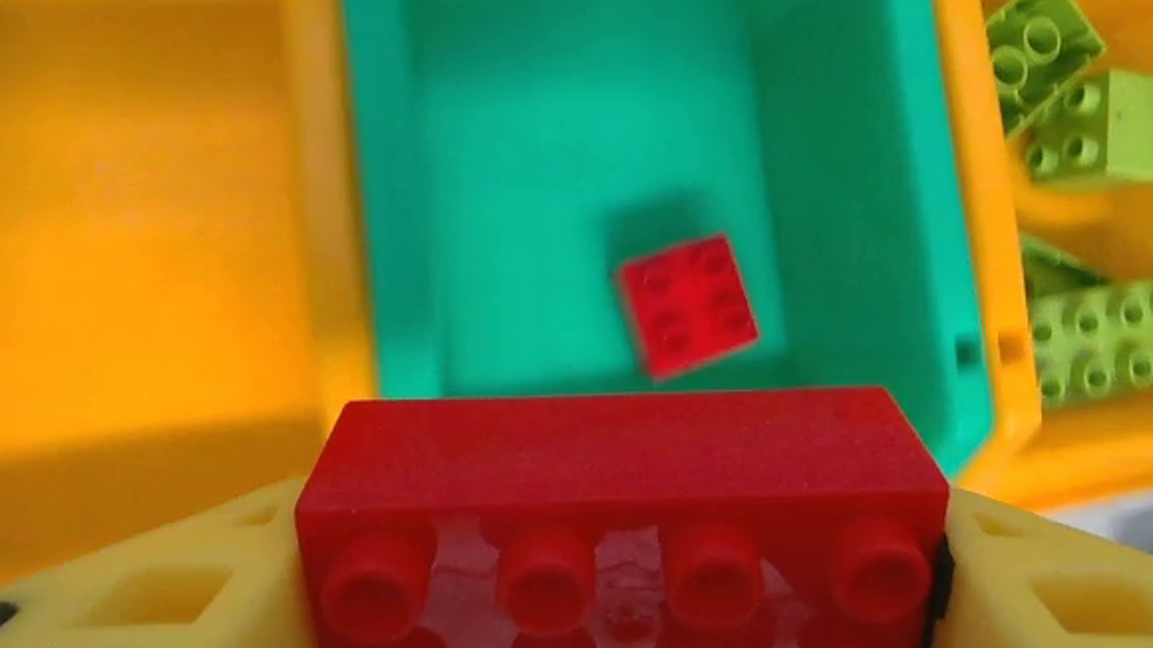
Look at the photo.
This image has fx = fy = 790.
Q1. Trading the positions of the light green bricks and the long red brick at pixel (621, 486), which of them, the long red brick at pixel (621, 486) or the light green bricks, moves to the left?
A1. The light green bricks.

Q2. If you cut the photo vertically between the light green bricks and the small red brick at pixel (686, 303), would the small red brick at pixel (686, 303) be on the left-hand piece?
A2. Yes.

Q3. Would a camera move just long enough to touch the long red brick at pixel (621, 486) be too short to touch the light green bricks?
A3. Yes.

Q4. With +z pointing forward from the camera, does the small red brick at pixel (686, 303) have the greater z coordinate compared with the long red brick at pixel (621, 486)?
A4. Yes.

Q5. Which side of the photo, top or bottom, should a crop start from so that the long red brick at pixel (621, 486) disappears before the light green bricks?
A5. Bottom.

